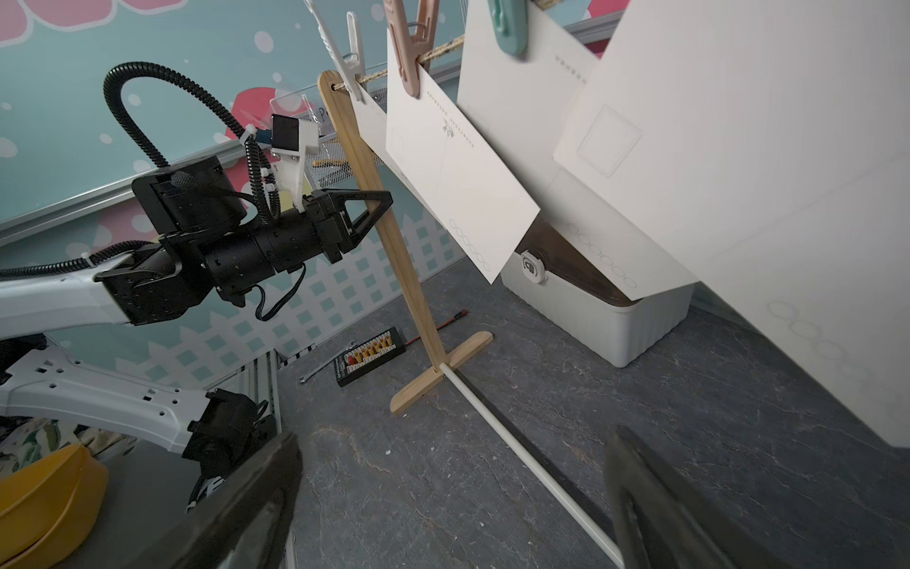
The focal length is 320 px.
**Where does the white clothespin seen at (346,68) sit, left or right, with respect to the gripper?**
Left

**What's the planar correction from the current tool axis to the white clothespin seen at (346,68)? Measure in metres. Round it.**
Left by 0.08 metres and up by 0.11 metres

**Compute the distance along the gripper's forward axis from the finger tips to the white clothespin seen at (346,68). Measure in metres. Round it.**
0.24 metres

